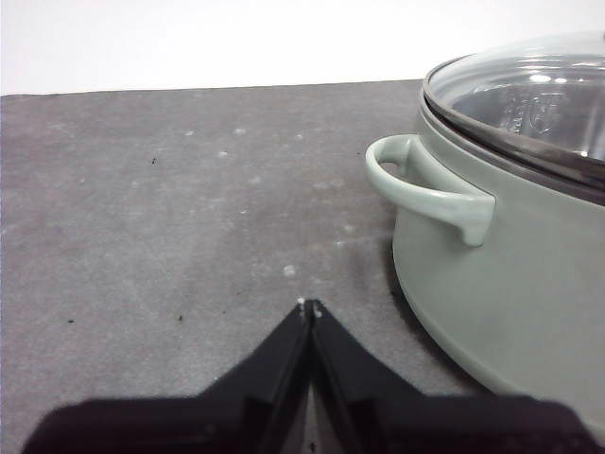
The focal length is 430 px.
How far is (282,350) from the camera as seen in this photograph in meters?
0.10

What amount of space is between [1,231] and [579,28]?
919mm

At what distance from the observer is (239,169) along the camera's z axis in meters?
0.47

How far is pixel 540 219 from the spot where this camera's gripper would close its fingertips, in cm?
9.7

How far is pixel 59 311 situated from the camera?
29.3cm

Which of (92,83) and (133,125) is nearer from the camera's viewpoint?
(133,125)

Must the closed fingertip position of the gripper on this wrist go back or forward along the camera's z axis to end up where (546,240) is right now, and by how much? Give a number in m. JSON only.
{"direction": "forward", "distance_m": 0.031}

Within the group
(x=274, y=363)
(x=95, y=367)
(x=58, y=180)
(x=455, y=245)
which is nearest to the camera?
(x=274, y=363)

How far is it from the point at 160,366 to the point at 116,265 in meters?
0.11

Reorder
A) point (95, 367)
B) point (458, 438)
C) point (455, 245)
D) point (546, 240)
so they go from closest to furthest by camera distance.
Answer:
point (458, 438), point (546, 240), point (455, 245), point (95, 367)

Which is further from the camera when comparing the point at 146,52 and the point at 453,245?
the point at 146,52

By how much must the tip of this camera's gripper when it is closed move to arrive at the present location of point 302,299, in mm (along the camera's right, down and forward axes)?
(-5, 23, 167)

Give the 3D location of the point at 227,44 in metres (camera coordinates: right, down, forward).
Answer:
(-0.135, -0.300, 0.707)

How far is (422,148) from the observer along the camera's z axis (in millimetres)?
221

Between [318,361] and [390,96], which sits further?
[390,96]

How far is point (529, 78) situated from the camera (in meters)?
0.31

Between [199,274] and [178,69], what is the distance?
51.1cm

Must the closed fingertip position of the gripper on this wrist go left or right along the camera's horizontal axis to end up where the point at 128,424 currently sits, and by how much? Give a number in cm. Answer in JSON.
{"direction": "left", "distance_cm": 2.2}

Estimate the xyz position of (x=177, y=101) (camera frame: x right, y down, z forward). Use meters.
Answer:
(-0.206, -0.196, 0.671)

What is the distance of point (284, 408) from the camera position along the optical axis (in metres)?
0.08

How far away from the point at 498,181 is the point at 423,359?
5.15 inches

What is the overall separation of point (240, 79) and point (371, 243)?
19.52 inches

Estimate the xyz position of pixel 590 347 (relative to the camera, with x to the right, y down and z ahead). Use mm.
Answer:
(108, 46, 165)

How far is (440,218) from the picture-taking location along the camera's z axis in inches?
7.12

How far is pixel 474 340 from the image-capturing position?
0.691 feet

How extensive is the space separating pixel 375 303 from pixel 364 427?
24.2 centimetres

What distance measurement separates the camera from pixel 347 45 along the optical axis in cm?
73.1
